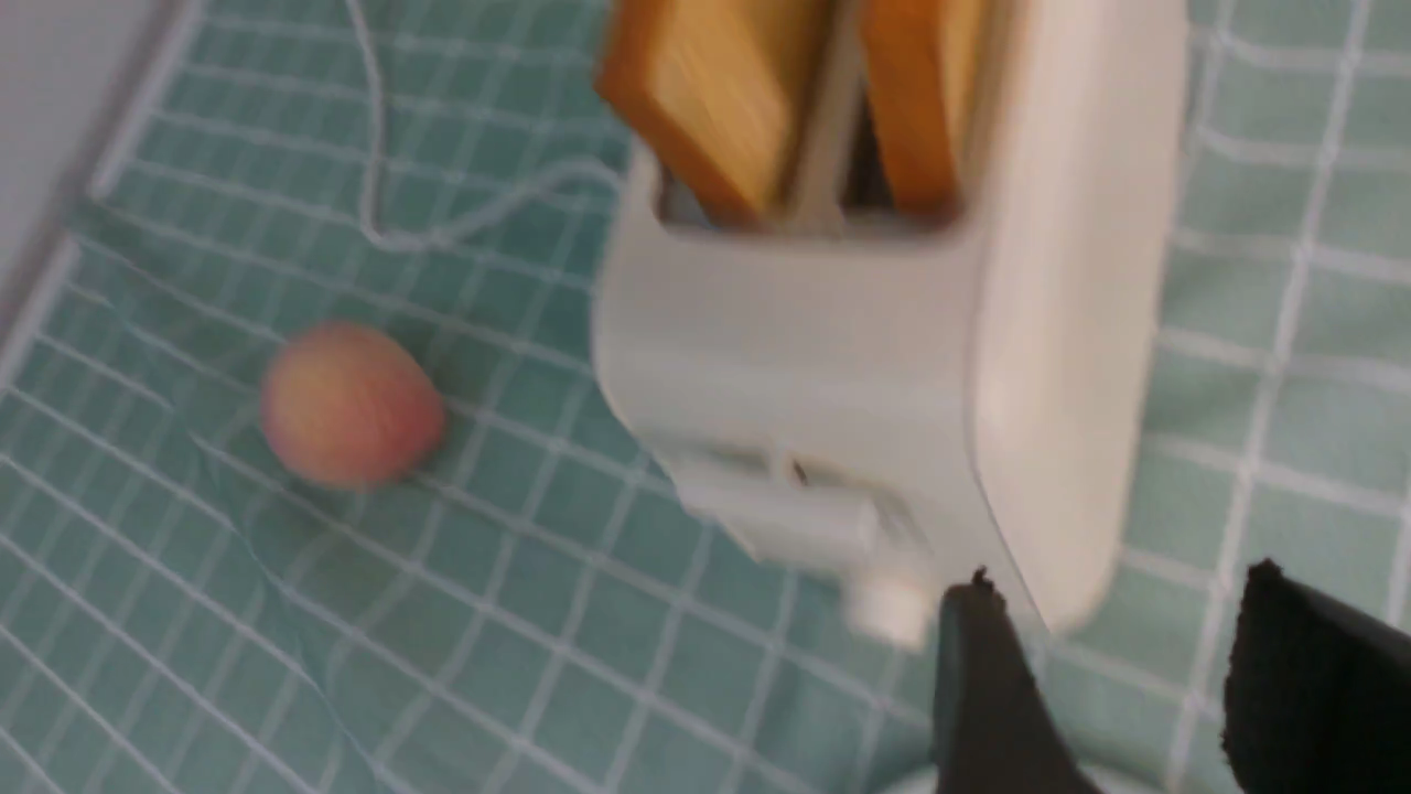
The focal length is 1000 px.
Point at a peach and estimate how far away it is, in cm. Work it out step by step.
Pixel: (349, 400)
Endpoints: (285, 347), (407, 470)
Size in the image = √((407 - 285)² + (470 - 347)²) = 173 px
Real size ≈ 8.6 cm
Distance from the camera = focal length × real size / size in the image = 1000 × 8.6 / 173 = 49.7 cm
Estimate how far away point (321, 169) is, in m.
0.677
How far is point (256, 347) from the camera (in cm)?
63.7
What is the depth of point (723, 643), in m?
0.416
